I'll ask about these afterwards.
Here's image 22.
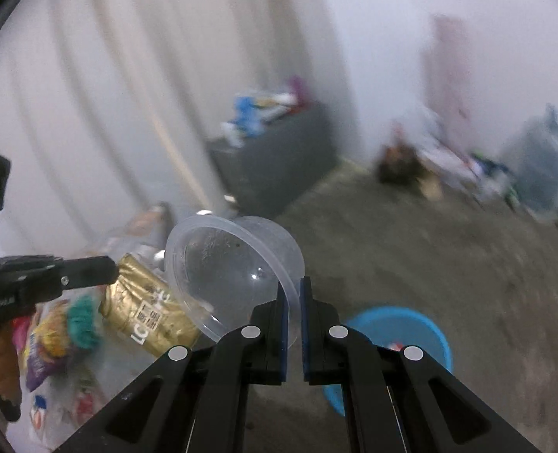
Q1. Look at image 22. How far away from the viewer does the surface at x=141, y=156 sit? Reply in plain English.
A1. Looks like 98.7 centimeters.

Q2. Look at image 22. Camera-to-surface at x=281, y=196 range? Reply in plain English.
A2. 107.3 centimeters, roughly.

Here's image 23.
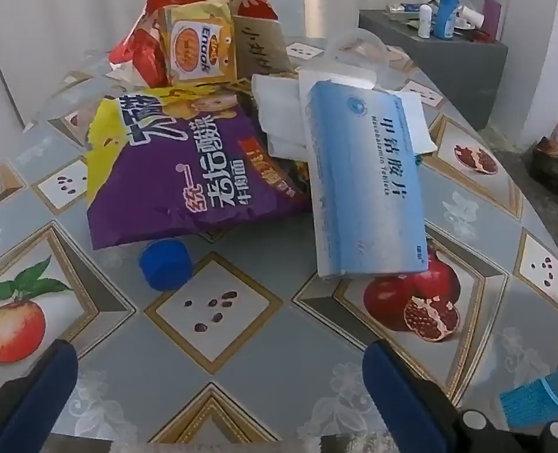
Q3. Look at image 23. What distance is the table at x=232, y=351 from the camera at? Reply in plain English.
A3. Looks like 19.7 centimeters.

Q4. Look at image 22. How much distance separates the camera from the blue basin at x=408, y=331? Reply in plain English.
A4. It's 41.1 centimeters away.

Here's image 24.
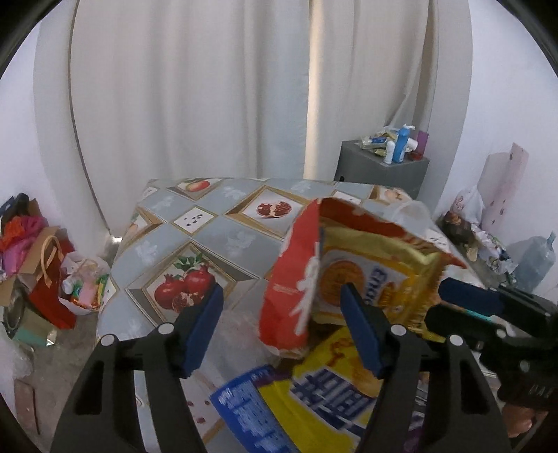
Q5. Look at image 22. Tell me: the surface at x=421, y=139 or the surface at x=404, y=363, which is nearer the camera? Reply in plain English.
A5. The surface at x=404, y=363 is in front.

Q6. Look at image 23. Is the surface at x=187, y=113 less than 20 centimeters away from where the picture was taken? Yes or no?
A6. no

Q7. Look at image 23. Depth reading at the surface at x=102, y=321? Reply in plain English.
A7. I'd say 20.6 centimeters.

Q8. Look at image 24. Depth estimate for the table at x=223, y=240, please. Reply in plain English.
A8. Maybe 32.0 centimeters.

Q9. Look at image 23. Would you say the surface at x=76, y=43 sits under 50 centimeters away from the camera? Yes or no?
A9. no

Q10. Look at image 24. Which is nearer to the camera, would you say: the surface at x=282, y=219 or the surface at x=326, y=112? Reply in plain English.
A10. The surface at x=282, y=219 is closer.

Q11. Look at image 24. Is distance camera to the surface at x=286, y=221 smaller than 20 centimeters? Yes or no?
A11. no

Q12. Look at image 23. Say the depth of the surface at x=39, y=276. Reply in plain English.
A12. About 22.4 centimeters from the camera.

